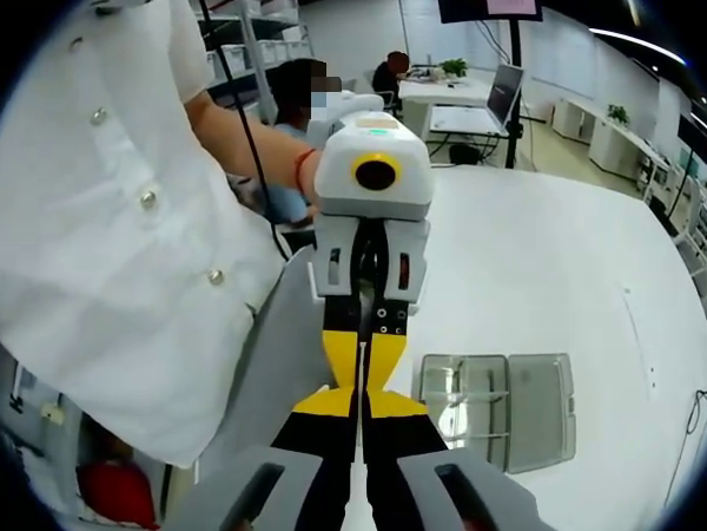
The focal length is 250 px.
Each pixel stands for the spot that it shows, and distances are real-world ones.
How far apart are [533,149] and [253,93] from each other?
330.9cm

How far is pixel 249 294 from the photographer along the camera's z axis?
228 millimetres

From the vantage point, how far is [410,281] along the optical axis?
6.17 inches

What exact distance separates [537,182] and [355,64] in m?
3.992

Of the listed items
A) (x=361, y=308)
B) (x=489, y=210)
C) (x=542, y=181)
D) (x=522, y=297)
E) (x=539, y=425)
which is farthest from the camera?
(x=542, y=181)

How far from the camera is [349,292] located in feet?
0.503

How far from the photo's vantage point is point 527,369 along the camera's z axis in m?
0.260

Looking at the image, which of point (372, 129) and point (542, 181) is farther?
point (542, 181)

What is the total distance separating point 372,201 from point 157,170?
0.556ft

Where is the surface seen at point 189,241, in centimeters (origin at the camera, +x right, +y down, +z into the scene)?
(-13.0, -2.1, 16.7)

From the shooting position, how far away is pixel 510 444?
0.633ft

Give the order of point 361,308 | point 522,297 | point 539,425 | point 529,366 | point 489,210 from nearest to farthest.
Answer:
point 361,308, point 539,425, point 529,366, point 522,297, point 489,210

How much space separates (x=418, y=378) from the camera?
1.044 feet

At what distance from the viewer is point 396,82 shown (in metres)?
2.581

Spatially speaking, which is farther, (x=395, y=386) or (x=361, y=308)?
(x=395, y=386)

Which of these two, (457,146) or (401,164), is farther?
(457,146)

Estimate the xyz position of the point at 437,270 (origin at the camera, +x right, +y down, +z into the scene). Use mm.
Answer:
(154, 9, 440)

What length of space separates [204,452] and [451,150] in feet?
7.391

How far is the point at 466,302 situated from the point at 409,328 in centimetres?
10.8

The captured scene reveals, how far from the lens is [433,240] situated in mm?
495

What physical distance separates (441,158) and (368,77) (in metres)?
2.506

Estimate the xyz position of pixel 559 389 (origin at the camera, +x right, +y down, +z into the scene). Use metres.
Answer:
(0.290, 0.172, 0.228)

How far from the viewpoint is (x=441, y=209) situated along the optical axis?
559mm
